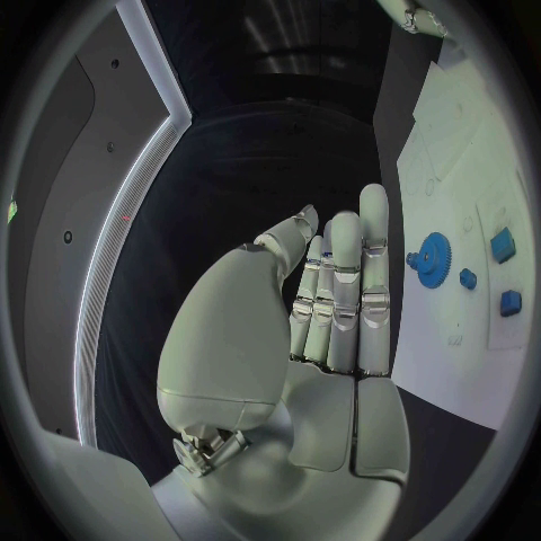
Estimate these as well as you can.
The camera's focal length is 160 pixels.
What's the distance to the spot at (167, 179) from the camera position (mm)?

1060

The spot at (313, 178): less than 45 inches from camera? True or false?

true

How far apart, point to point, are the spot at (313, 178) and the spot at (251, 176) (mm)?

339

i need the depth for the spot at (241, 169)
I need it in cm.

82.9

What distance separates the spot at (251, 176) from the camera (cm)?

79.4

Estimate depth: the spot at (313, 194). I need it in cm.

68.2

